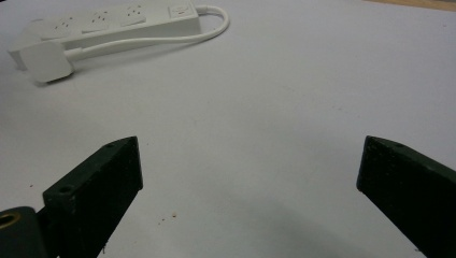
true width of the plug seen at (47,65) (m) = 0.038
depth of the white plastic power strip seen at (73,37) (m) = 0.261
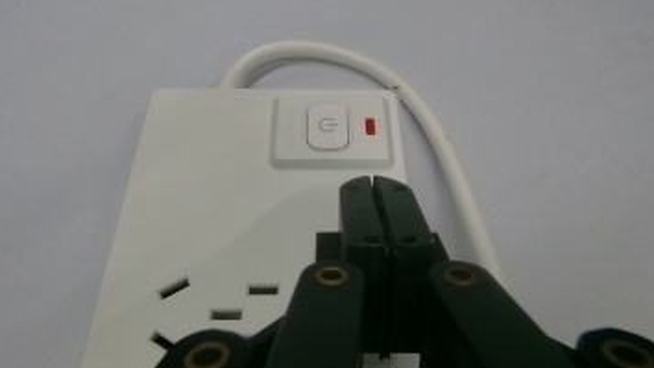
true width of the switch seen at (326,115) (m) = 0.013
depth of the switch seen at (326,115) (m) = 0.130
